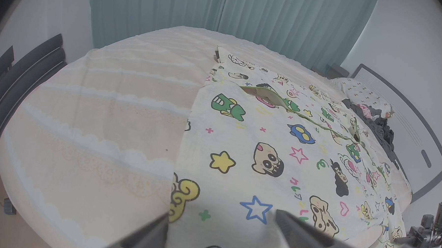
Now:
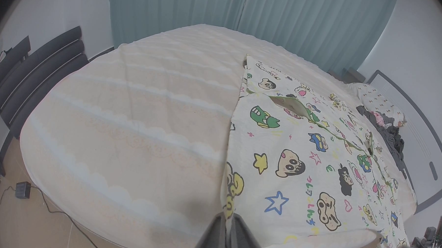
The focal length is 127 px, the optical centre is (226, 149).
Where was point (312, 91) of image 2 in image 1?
[290, 81]
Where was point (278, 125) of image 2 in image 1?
[241, 119]
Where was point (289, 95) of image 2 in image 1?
[263, 85]
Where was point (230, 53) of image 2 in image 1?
[202, 49]
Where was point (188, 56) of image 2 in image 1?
[152, 55]
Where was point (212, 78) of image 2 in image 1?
[171, 74]
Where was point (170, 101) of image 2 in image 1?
[115, 102]
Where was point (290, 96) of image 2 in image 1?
[264, 85]
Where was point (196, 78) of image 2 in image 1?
[152, 76]
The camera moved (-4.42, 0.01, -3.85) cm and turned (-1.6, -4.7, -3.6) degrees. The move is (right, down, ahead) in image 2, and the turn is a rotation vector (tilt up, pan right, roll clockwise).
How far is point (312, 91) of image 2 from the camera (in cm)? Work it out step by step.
Same point in image 1: (290, 81)
Lens distortion: too large to triangulate
Estimated depth ≈ 35.3 cm
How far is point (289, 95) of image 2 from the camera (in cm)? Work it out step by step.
Same point in image 1: (263, 85)
Lens distortion: too large to triangulate
Estimated depth ≈ 22.5 cm
